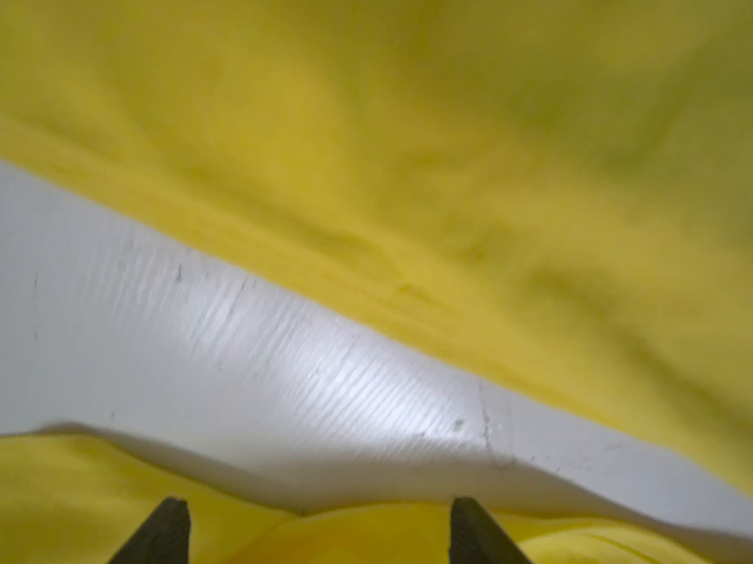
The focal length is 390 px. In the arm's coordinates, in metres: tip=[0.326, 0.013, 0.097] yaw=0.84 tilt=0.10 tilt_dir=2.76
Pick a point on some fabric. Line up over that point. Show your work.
Fabric: at (13, 516)
Spot straight below the gripper: (323, 341)
Error right in the picture ≈ -0.166 m
Error up in the picture ≈ -0.096 m
Picture right, in the arm's axes = (cos(yaw), sin(yaw)) = (cos(0.84), sin(0.84)) = (0.667, 0.745)
Picture up, in the arm's axes = (-sin(yaw), cos(yaw)) = (-0.745, 0.667)
Move = error right × picture right + error up × picture up = -0.166 × (0.667, 0.745) + (-0.096) × (-0.745, 0.667) = (-0.039, -0.188) m
New position = tip + move = (0.326, 0.013) + (-0.039, -0.188) = (0.287, -0.175) m
Length of the move = √((-0.039)² + (-0.188)²) = 0.192 m
Already lined up (within 0.02 m)? 0.192 ≥ 0.02, so no
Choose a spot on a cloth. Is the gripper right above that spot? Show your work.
Cloth: at (549, 157)
Spot straight below the gripper: (323, 341)
Error right in the picture ≈ 0.081 m
Error up in the picture ≈ 0.076 m
Picture right, in the arm's axes = (cos(yaw), sin(yaw)) = (cos(0.84), sin(0.84)) = (0.667, 0.745)
Picture up, in the arm's axes = (-sin(yaw), cos(yaw)) = (-0.745, 0.667)
Move = error right × picture right + error up × picture up = 0.081 × (0.667, 0.745) + 0.076 × (-0.745, 0.667) = (-0.003, 0.111) m
New position = tip + move = (0.326, 0.013) + (-0.003, 0.111) = (0.323, 0.124) m
Length of the move = √((-0.003)² + 0.111²) = 0.111 m
Lined up (within 0.02 m)? 0.111 ≥ 0.02, so no
